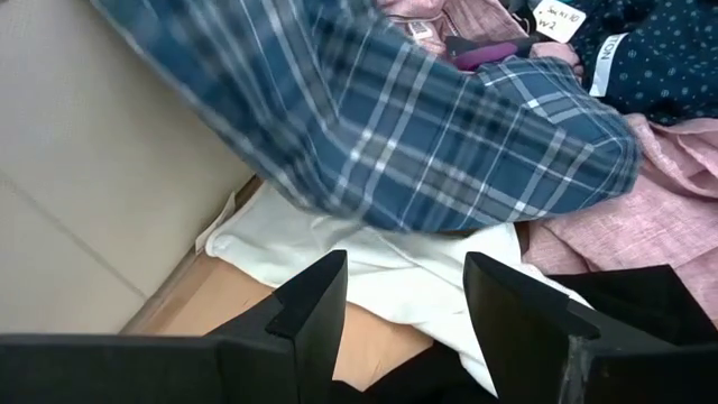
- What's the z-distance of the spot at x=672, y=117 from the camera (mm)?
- 276 millimetres from the camera.
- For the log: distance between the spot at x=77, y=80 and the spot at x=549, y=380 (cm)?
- 20.2 centimetres
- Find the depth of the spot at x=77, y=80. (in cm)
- Roughly 15.7 centimetres from the viewpoint.
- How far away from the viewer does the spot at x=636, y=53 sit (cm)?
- Somewhere near 25.3 centimetres.
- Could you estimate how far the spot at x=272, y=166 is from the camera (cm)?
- 20.6 centimetres from the camera.
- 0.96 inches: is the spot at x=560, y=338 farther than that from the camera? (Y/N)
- Y
